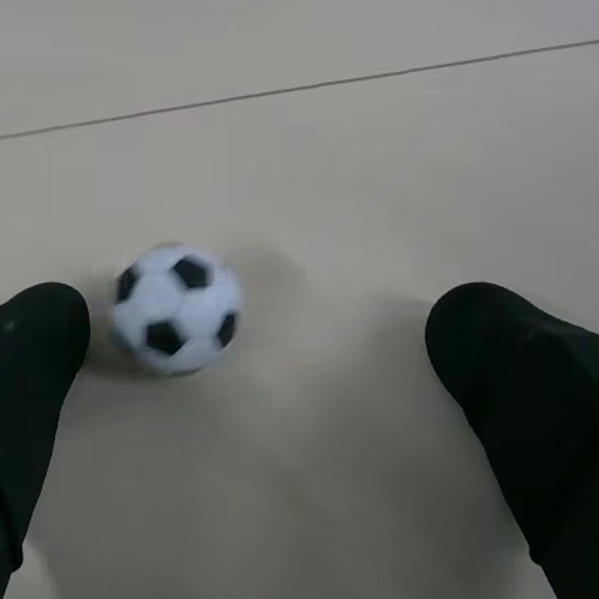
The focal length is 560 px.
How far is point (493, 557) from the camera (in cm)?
7.8
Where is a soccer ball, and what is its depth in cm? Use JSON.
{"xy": [175, 315], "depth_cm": 8.9}
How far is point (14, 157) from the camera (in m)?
0.14
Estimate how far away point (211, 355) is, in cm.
9.4
